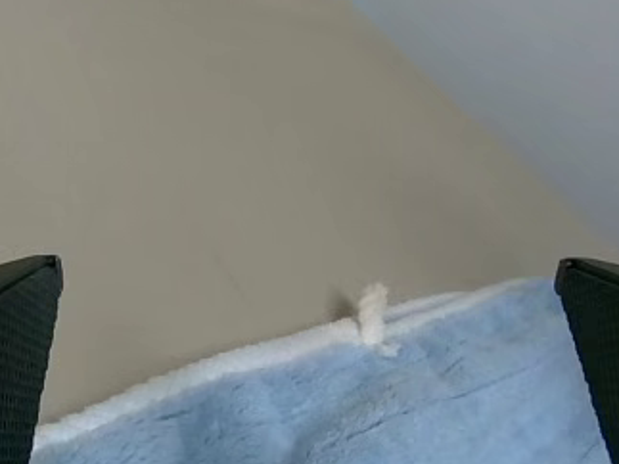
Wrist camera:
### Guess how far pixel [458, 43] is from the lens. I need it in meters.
0.865 m

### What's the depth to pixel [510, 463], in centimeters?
29.2 cm

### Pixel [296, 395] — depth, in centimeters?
24.3 cm

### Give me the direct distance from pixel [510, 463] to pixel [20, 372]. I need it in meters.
0.245 m

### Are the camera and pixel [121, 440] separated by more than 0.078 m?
yes

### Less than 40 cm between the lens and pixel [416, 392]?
yes

